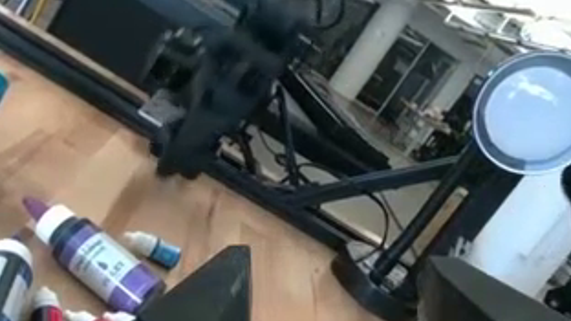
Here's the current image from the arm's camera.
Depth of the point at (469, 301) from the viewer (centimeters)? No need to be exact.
8 cm
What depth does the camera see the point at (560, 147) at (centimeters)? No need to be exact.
61 cm
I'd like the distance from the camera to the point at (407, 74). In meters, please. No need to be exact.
3.51 m
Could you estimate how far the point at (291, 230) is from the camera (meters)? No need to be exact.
0.63 m
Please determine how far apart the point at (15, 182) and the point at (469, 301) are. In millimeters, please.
375 mm
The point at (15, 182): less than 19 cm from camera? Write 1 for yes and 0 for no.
0
